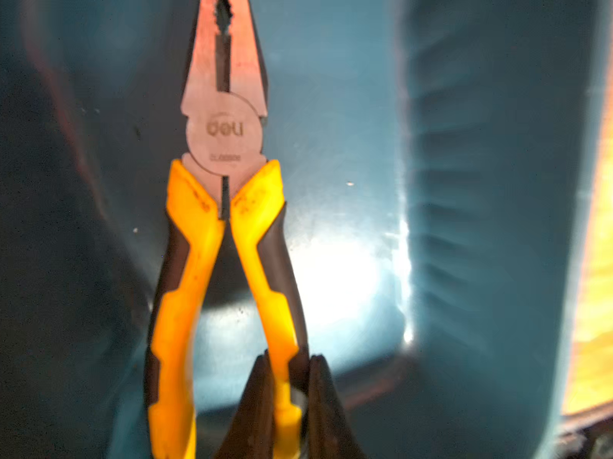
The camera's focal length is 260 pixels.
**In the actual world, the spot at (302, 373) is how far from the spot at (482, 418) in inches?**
3.9 in

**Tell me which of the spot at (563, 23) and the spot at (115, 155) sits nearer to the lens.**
The spot at (563, 23)

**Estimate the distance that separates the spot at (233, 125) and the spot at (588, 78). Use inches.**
3.7 in

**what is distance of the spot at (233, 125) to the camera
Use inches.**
3.0 in

